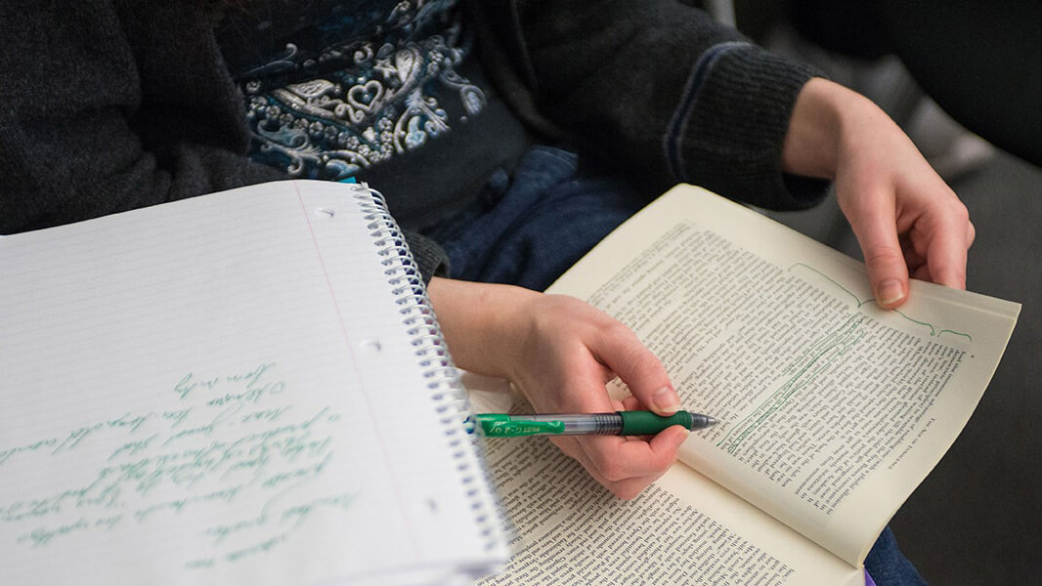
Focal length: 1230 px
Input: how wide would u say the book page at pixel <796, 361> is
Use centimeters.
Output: 14.0 centimeters
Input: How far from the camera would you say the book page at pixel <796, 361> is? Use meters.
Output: 0.667 meters
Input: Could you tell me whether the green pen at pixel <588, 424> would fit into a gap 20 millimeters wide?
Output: yep
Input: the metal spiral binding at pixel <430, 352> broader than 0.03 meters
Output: nope
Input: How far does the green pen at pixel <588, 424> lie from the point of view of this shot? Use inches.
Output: 22.8 inches
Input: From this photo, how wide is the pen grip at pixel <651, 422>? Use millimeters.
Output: 11 millimeters
